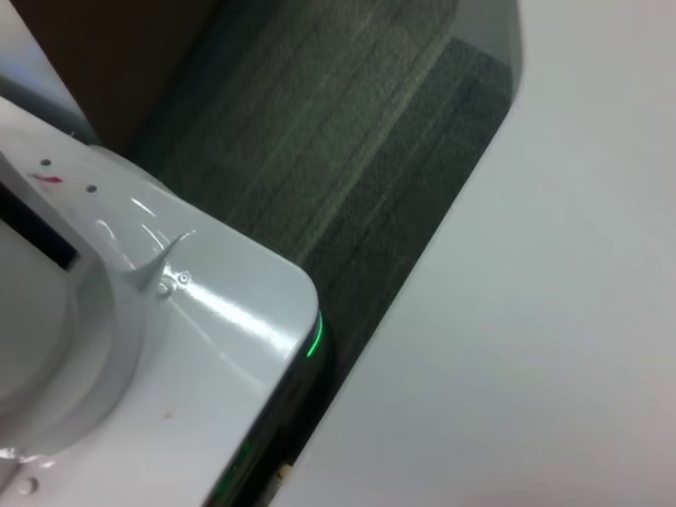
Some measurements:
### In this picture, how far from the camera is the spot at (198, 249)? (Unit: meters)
approximately 0.691 meters

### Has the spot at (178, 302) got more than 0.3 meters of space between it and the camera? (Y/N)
Y

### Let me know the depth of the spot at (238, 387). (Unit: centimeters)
approximately 64.2 centimeters

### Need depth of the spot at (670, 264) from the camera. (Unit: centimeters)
approximately 22.3 centimeters

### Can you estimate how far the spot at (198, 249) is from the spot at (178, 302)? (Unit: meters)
approximately 0.052 meters

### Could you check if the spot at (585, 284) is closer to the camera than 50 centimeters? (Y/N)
Y

